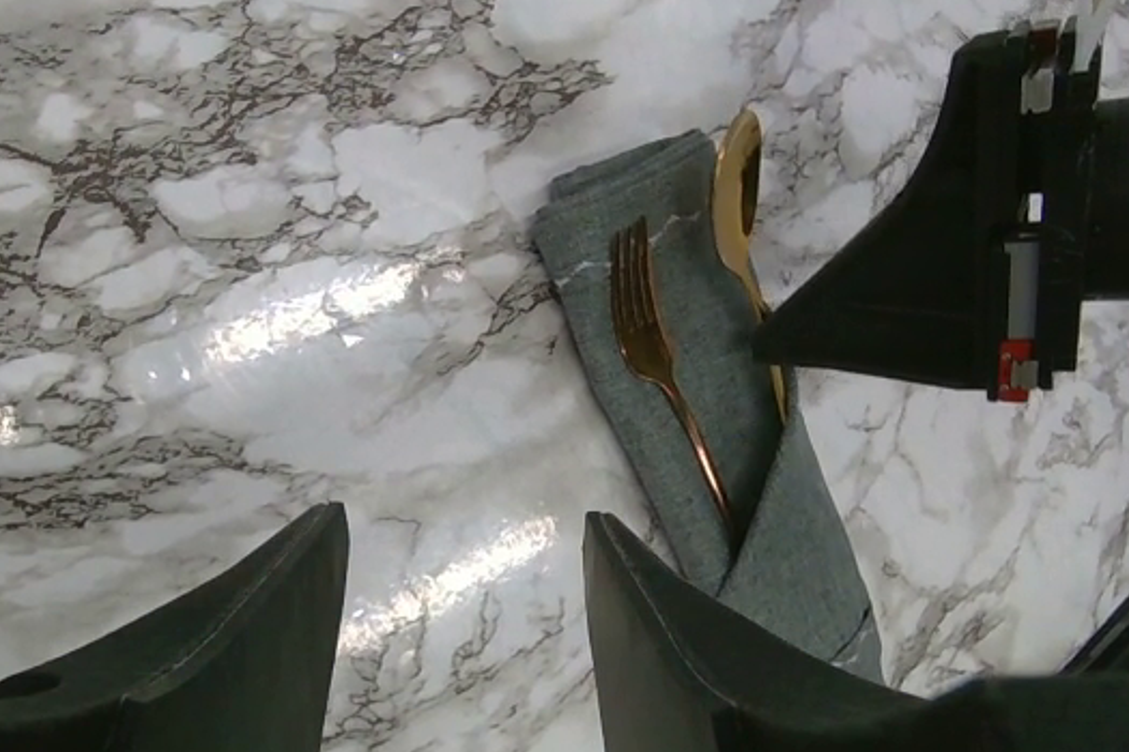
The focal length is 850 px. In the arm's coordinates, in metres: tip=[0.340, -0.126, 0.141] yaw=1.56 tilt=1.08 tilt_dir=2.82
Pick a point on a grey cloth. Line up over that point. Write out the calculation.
Grey cloth: pixel (794, 579)
Spot straight below the gripper: (272, 533)
Gap right in the picture ~ 0.202 m
Gap up in the picture ~ -0.019 m
Picture right, in the arm's axes = (cos(yaw), sin(yaw)) = (cos(1.56), sin(1.56)) = (0.011, 1.000)
Picture up, in the arm's axes = (-sin(yaw), cos(yaw)) = (-1.000, 0.011)
Move = gap right * picture right + gap up * picture up = 0.202 * (0.011, 1.000) + (-0.019) * (-1.000, 0.011) = (0.021, 0.202) m
Goal = tip + move = (0.340, -0.126) + (0.021, 0.202) = (0.361, 0.076) m
Length of the move = sqrt(0.021**2 + 0.202**2) = 0.203 m
Lined up before the move (within 0.02 m)? 0.203 >= 0.02, so no
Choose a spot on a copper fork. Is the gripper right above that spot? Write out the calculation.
Copper fork: pixel (641, 331)
Spot straight below the gripper: (272, 533)
Gap right in the picture ~ 0.128 m
Gap up in the picture ~ 0.073 m
Picture right, in the arm's axes = (cos(yaw), sin(yaw)) = (cos(1.56), sin(1.56)) = (0.011, 1.000)
Picture up, in the arm's axes = (-sin(yaw), cos(yaw)) = (-1.000, 0.011)
Move = gap right * picture right + gap up * picture up = 0.128 * (0.011, 1.000) + 0.073 * (-1.000, 0.011) = (-0.072, 0.129) m
Goal = tip + move = (0.340, -0.126) + (-0.072, 0.129) = (0.268, 0.003) m
Length of the move = sqrt((-0.072)**2 + 0.129**2) = 0.148 m
Lined up (within 0.02 m)? 0.148 >= 0.02, so no
